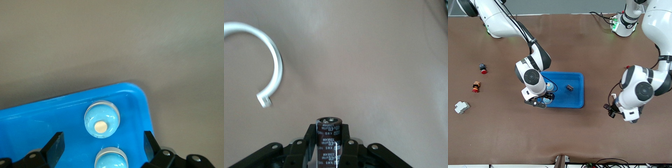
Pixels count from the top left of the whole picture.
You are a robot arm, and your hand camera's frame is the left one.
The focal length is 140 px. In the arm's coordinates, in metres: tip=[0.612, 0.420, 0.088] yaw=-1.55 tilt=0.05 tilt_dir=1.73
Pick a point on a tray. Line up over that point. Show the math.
Tray: at (41, 119)
Going straight down, the gripper lands at: (107, 117)
Offset right in the picture ≈ -0.126 m
Offset up in the picture ≈ -0.014 m
Picture right, in the arm's axes = (cos(yaw), sin(yaw)) = (cos(-1.55), sin(-1.55)) = (0.021, -1.000)
Picture up, in the arm's axes = (-sin(yaw), cos(yaw)) = (1.000, 0.021)
Move = offset right × picture right + offset up × picture up = -0.126 × (0.021, -1.000) + (-0.014) × (1.000, 0.021) = (-0.017, 0.126) m
Target = tip + move = (0.612, 0.420) + (-0.017, 0.126) = (0.595, 0.546) m
Distance to move = √((-0.017)² + 0.126²) = 0.127 m
Lined up already (within 0.02 m)? 0.127 ≥ 0.02, so no
